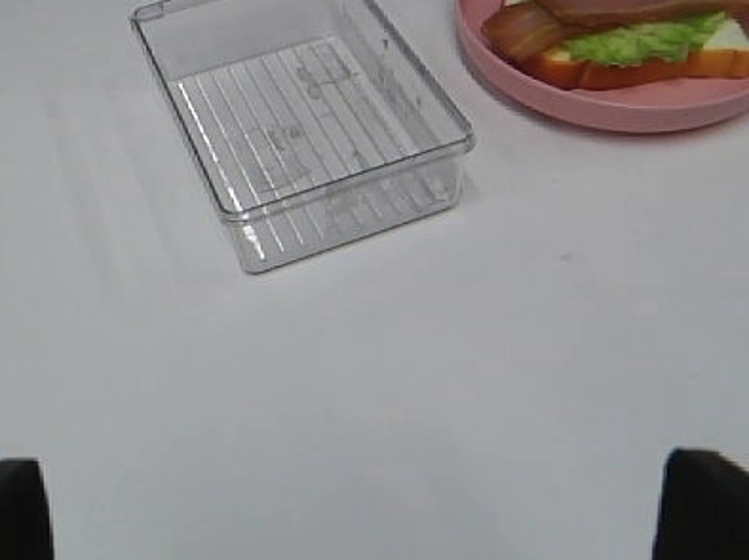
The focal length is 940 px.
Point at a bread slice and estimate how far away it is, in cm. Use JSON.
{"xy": [727, 54], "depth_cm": 53.4}
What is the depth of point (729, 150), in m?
0.52
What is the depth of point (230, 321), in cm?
45.4
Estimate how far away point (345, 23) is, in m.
0.58
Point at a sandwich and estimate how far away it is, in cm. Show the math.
Position in the image: (609, 16)
Edge pixels: (491, 16), (736, 16)
Apparent span = 736 - 491 = 245 px
Physical span ~ 14.1 cm
Depth = focal length * physical span / apparent span = 940 * 14.1 / 245 = 54.1 cm
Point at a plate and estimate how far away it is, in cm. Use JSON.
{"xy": [681, 105], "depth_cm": 50.1}
